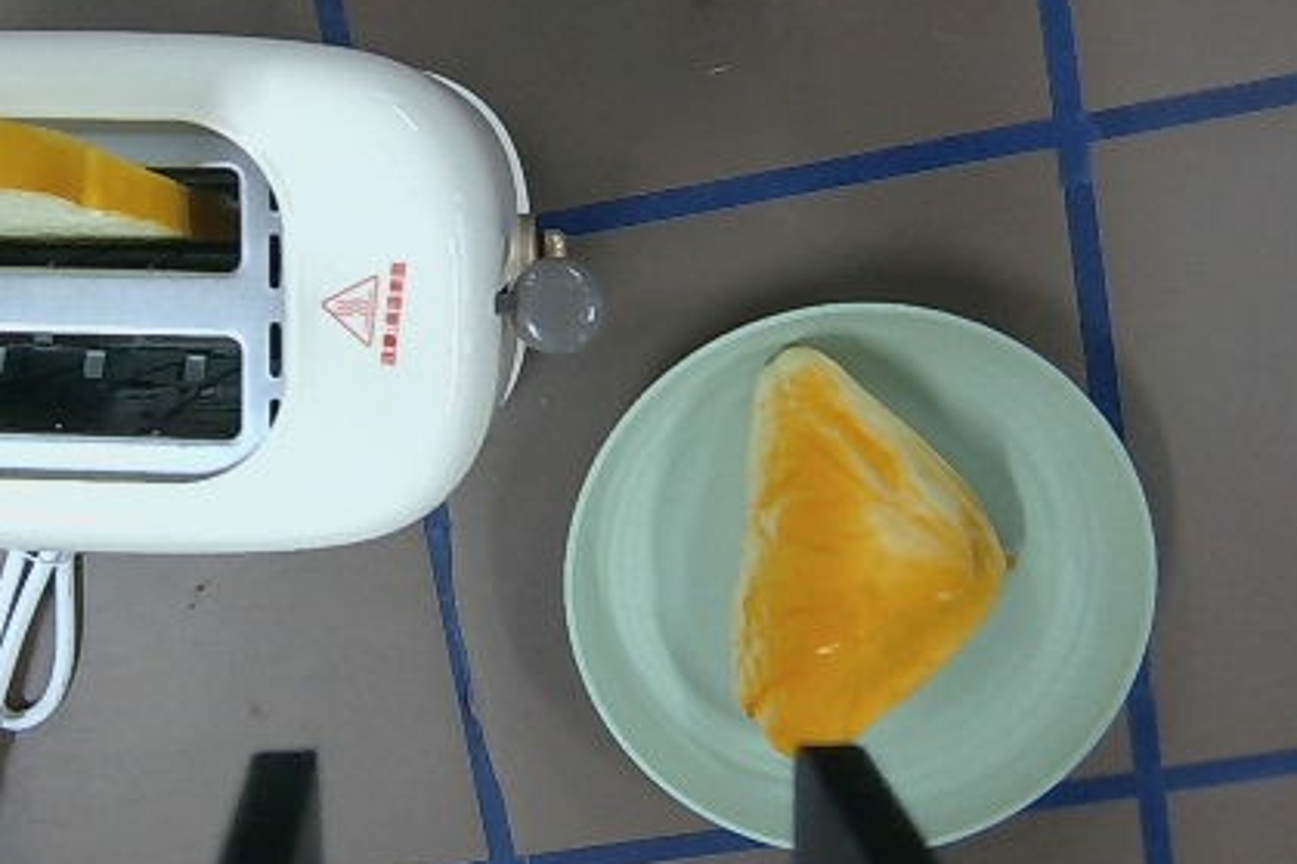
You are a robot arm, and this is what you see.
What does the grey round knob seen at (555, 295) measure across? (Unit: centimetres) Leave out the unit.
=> 2.3
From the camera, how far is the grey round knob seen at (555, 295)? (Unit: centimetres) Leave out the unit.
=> 36.2
